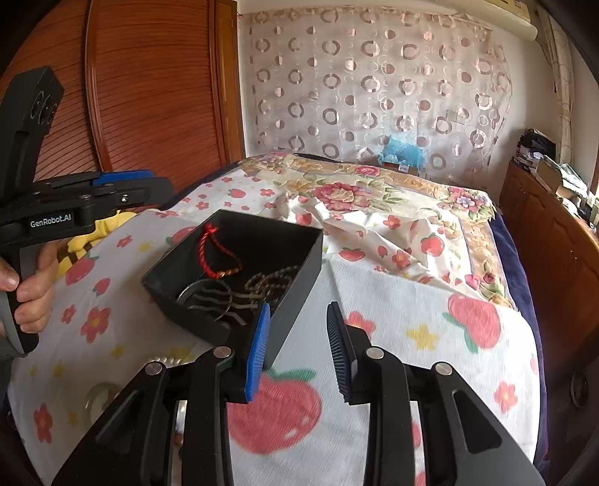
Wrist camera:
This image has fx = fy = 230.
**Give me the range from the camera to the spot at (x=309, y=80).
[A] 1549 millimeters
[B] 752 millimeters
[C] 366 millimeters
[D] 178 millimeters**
A

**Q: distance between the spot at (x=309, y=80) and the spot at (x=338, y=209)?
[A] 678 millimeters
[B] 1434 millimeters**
B

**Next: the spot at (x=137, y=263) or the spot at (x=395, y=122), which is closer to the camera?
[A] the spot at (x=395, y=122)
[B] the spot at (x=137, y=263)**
B

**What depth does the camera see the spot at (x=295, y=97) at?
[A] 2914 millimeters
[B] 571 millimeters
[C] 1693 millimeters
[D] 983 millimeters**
C

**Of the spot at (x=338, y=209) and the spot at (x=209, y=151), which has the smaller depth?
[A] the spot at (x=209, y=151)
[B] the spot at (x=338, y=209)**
B

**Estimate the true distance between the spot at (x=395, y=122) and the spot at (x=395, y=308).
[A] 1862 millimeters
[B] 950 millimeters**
A

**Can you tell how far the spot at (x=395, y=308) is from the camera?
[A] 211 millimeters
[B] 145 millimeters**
A

